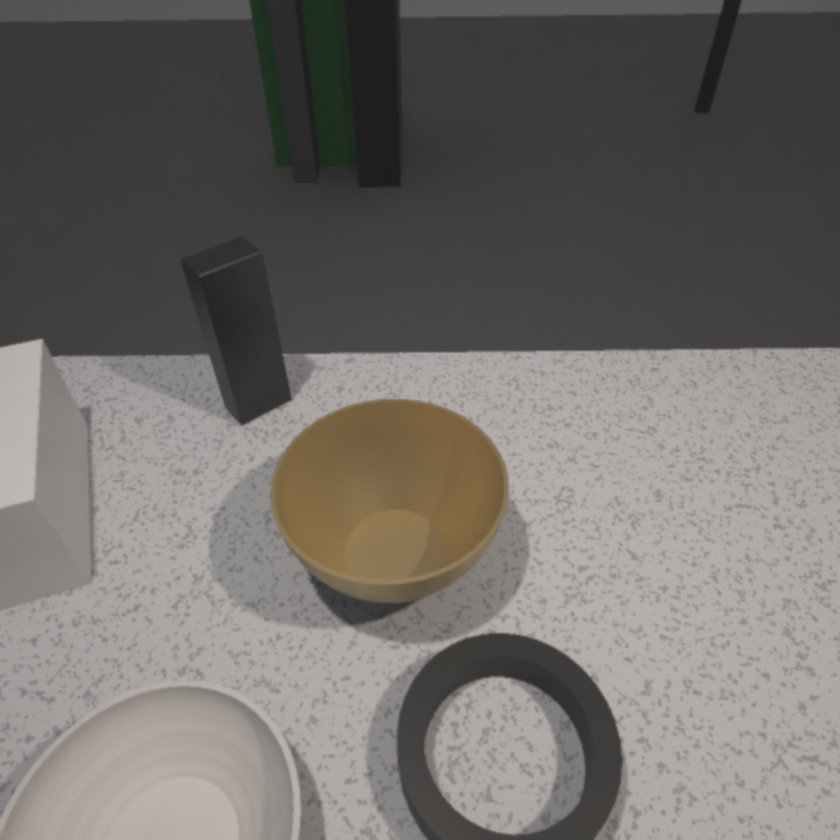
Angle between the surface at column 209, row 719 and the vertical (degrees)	40 degrees
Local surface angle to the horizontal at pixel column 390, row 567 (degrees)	0 degrees
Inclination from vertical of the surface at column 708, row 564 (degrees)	90 degrees
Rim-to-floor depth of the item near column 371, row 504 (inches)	2.5 in
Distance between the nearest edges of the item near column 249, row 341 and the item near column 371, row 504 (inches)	3.6 in
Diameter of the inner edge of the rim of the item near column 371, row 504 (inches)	4.7 in
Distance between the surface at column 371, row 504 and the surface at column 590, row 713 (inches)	6.8 in
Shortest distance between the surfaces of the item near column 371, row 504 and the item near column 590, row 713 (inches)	1.0 in
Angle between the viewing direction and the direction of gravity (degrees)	45 degrees
